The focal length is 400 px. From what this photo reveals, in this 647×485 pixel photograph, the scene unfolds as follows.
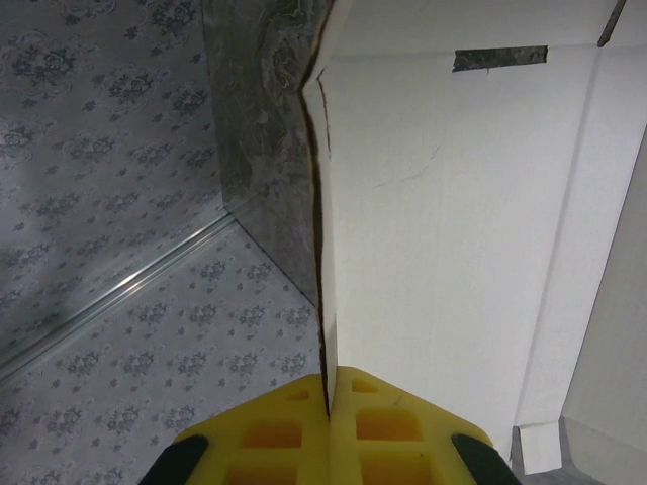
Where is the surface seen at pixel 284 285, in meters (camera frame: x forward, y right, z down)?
(0.766, -0.078, 0.082)

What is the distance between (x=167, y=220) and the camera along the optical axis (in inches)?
26.27

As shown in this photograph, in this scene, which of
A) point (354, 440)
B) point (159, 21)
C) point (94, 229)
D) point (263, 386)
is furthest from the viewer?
point (263, 386)

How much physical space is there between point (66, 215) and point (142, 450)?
0.379 metres

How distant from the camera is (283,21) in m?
0.329

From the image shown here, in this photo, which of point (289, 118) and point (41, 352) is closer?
point (289, 118)

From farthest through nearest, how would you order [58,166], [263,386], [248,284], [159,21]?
1. [248,284]
2. [263,386]
3. [58,166]
4. [159,21]

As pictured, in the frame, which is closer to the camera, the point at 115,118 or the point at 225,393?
the point at 115,118

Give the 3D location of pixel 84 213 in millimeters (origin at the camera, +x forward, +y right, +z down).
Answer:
(513, -315, -38)

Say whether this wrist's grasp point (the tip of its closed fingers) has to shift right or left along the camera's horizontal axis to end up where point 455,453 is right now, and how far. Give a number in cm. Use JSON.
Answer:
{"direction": "right", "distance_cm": 1.8}

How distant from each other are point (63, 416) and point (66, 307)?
170 mm

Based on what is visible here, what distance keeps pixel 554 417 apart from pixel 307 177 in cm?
32.9

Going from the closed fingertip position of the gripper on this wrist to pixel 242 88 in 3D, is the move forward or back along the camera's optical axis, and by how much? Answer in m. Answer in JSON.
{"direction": "forward", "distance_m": 0.354}

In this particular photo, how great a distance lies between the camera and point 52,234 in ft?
1.643

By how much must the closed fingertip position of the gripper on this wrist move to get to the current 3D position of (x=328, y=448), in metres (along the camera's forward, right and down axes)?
(-0.032, -0.001, -0.004)

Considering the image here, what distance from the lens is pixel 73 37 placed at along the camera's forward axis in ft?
1.128

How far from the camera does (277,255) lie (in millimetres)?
712

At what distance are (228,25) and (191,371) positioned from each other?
53.5 centimetres

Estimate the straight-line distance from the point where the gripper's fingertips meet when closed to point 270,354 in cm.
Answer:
64.0

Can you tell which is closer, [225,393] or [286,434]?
[286,434]

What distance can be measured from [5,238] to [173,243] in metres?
0.292

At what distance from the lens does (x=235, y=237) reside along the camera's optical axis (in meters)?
0.792

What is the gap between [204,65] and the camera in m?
0.473

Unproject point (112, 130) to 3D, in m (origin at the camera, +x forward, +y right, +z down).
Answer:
(0.449, -0.243, -0.129)

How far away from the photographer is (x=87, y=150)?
443 millimetres

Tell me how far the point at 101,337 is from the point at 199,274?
19.4 cm

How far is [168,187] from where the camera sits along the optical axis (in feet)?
1.970
